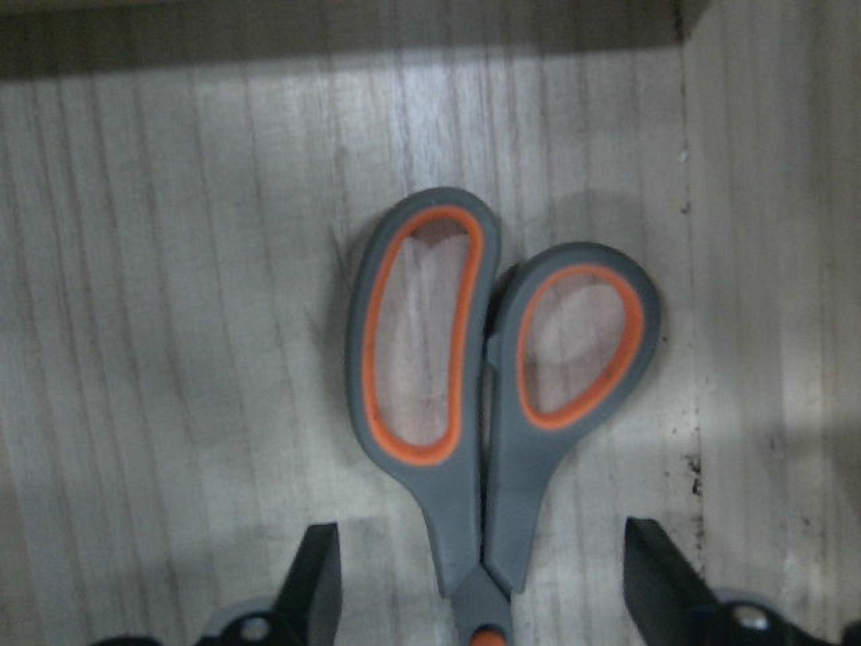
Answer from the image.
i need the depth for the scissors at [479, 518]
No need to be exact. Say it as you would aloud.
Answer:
Sixteen centimetres
